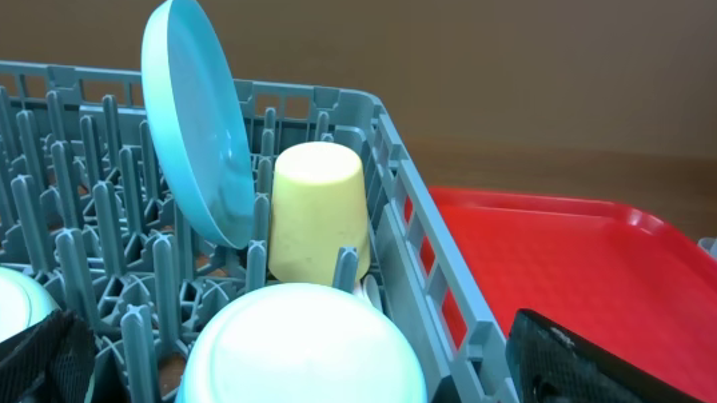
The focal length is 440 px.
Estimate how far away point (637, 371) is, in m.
0.066
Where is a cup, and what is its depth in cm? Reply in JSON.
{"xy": [319, 215], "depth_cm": 27.1}
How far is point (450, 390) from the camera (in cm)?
21.9
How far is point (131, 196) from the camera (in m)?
0.354
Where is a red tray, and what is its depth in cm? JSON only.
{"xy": [584, 259], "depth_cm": 40.9}
